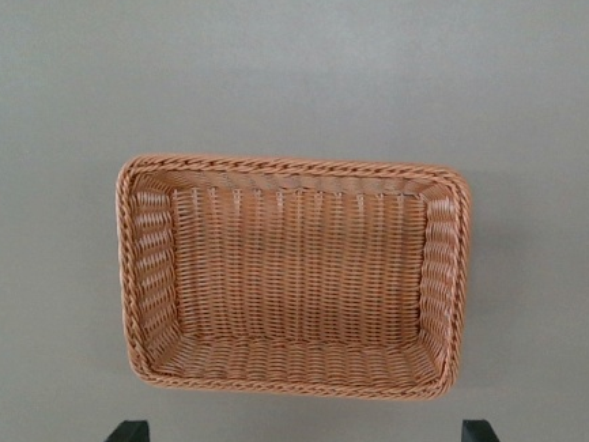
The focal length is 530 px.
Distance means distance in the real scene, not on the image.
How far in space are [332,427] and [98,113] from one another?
442mm

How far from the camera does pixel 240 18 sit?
0.55 m

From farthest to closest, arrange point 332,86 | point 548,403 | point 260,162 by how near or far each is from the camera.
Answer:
1. point 548,403
2. point 332,86
3. point 260,162

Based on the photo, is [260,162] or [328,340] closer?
[260,162]

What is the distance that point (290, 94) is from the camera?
553 mm

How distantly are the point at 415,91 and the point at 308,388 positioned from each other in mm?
326

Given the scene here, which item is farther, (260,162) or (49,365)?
(49,365)

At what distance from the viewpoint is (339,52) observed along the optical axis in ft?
1.77

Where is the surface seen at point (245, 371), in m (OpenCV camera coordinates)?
(-0.051, 0.161, 0.563)

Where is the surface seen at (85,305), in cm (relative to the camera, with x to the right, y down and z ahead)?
(-24.0, 9.7, 62.4)

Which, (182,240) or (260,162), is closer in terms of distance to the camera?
(260,162)

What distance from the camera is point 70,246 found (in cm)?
61.2

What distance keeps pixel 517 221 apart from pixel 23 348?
1.923 ft

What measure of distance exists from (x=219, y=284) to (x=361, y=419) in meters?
0.23

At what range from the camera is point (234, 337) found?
1.983ft

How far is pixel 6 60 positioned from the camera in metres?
0.58

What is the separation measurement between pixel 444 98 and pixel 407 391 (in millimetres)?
305

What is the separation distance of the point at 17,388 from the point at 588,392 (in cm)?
67.7

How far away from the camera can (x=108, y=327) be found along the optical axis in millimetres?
626

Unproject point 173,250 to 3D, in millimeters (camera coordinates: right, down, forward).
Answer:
(-132, 33, 591)

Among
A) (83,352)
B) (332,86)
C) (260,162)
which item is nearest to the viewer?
(260,162)

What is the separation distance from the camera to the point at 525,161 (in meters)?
0.54

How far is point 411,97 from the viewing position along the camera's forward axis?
54.0 centimetres
